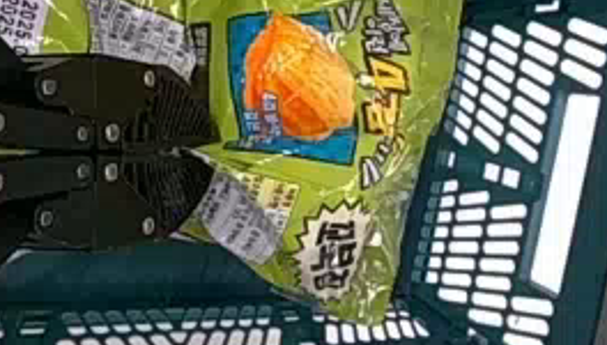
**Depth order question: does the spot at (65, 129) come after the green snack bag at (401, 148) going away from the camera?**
No

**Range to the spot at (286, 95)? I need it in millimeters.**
213

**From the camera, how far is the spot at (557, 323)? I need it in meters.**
0.216

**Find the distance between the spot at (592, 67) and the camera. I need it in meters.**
0.213

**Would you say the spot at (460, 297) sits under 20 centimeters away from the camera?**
No

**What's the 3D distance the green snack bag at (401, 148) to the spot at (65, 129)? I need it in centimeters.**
14.2

